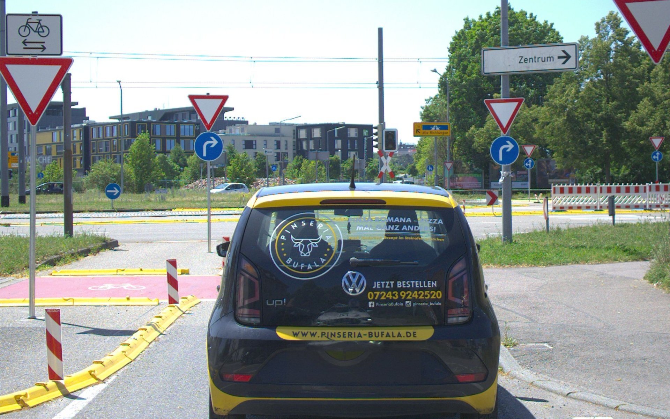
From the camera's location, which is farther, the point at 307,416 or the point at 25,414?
the point at 25,414

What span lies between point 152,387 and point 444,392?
3.31 meters

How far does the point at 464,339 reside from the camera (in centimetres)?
618

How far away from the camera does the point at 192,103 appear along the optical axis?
24524 mm

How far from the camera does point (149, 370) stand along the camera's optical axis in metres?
9.42

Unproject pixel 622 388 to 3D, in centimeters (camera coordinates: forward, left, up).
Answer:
(855, -207, -130)

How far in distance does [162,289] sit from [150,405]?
8.23 m

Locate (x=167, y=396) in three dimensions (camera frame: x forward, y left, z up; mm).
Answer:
(8421, 1164, -1338)

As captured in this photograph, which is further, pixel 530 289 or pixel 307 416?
pixel 530 289

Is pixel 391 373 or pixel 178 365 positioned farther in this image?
pixel 178 365

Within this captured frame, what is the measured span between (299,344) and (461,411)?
2.89 ft

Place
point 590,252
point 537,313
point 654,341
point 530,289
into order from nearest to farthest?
1. point 654,341
2. point 537,313
3. point 530,289
4. point 590,252

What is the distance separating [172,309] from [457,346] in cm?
820

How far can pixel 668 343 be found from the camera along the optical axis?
1013cm

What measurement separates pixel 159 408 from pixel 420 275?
8.83 ft

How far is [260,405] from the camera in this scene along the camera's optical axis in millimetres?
6106

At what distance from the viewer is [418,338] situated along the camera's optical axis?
6.14 meters

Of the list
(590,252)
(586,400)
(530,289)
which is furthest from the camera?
(590,252)

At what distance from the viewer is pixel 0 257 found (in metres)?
20.3

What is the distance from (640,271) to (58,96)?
9.63m

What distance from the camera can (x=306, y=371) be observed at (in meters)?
5.89

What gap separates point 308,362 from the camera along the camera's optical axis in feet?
20.0

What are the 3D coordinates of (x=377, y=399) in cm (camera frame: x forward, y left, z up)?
(605, -23, -98)
